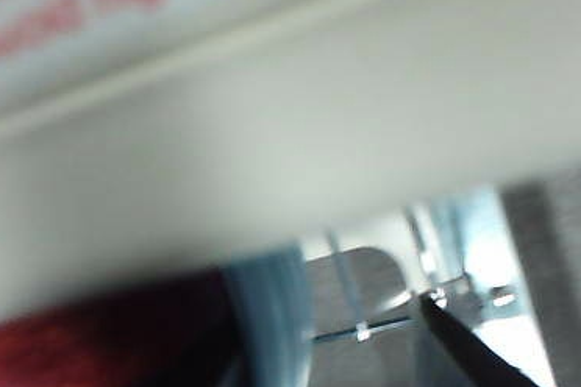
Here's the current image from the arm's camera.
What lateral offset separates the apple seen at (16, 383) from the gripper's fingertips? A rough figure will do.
Left 0.06 m.

